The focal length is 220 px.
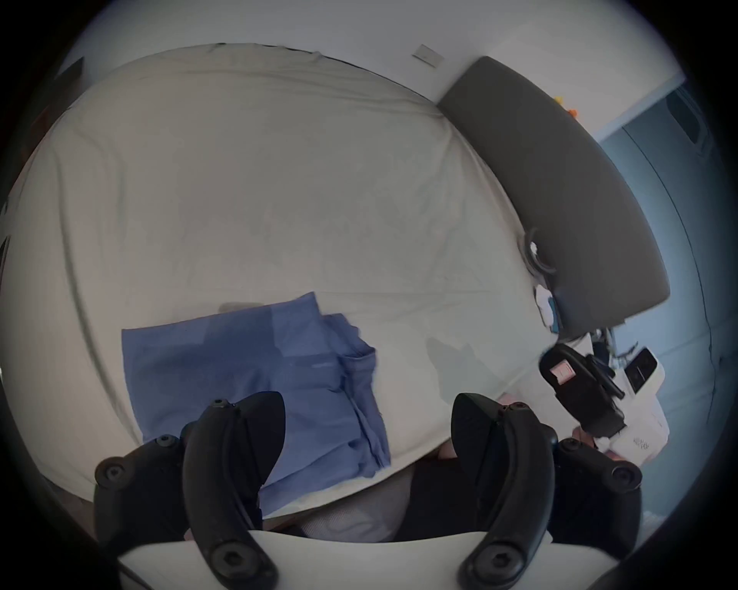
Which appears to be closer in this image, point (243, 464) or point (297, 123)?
point (243, 464)

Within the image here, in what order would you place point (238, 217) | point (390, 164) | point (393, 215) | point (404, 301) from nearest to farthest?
point (238, 217) < point (404, 301) < point (393, 215) < point (390, 164)

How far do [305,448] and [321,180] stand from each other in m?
0.35

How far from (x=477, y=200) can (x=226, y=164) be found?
0.66 meters

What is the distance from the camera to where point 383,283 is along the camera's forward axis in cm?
29.6

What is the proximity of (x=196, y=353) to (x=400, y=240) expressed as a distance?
314 mm

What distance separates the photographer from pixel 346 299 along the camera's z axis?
0.853ft

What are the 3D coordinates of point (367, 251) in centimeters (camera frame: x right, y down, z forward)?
(-0.2, -6.3, 30.1)

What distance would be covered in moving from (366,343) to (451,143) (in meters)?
0.89

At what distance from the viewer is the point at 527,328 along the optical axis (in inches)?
19.74

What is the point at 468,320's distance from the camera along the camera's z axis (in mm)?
367

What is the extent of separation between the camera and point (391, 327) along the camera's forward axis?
0.28 metres

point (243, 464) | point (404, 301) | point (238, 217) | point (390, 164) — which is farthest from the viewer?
point (390, 164)

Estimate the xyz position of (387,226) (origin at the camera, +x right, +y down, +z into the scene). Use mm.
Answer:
(29, -112, 339)

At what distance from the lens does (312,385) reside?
20.1 cm

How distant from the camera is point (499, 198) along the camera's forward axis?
743 mm

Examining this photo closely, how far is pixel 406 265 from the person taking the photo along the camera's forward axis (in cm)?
33.0

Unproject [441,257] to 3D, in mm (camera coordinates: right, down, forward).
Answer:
(133, -71, 384)

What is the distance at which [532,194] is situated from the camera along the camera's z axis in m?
0.65

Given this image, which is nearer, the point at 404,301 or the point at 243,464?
the point at 243,464

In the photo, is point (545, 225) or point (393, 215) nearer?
point (393, 215)

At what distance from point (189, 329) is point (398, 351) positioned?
237mm

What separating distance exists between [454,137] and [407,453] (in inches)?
45.18
